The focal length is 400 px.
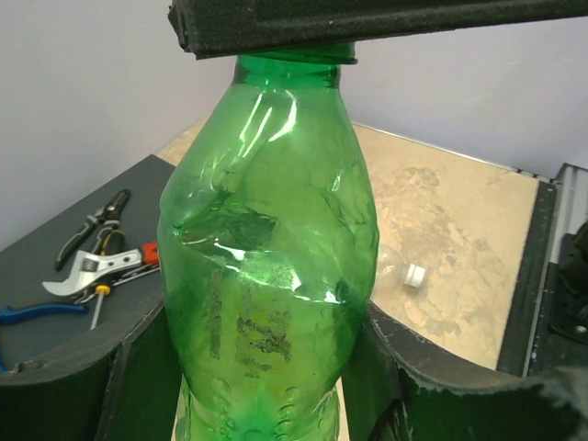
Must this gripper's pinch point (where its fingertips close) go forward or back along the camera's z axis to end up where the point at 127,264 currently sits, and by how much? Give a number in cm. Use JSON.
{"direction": "forward", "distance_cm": 39.3}

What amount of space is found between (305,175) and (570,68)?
0.778 meters

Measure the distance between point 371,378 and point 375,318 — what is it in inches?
0.80

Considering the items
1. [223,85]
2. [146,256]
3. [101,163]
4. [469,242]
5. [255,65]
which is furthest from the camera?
[223,85]

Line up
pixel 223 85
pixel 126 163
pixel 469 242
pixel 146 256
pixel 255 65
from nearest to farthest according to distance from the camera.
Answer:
pixel 255 65
pixel 146 256
pixel 469 242
pixel 126 163
pixel 223 85

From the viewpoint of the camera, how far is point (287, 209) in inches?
3.59

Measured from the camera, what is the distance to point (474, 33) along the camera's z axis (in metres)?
0.707

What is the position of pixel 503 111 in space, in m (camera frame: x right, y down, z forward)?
(0.403, -0.209, 0.768)

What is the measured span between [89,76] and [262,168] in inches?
26.42

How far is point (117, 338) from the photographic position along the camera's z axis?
8.6 centimetres

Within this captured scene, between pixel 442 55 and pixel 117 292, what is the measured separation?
70.5cm

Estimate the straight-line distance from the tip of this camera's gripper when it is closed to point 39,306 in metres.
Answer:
0.488

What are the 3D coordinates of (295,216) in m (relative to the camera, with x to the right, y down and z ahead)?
(0.000, -0.001, 0.091)

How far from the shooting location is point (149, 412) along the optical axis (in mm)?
89

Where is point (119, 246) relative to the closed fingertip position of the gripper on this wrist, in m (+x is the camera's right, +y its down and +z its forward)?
(-0.243, 0.013, 0.421)

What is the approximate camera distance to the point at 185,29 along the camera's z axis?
0.242 ft

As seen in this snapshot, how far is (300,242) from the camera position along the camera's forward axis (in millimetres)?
92

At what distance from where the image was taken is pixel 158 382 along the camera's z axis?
9.5 centimetres

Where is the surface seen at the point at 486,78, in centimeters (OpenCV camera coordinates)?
(35.9, -26.5, 74.5)

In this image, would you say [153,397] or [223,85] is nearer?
[153,397]

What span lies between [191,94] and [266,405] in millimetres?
846

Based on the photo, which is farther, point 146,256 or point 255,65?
point 146,256

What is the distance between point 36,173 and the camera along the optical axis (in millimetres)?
608

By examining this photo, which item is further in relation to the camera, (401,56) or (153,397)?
(401,56)

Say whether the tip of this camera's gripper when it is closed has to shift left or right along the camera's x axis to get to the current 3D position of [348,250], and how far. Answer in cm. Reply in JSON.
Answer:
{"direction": "right", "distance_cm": 2.4}

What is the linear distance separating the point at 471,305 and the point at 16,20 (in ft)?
2.430

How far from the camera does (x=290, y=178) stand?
0.295 ft
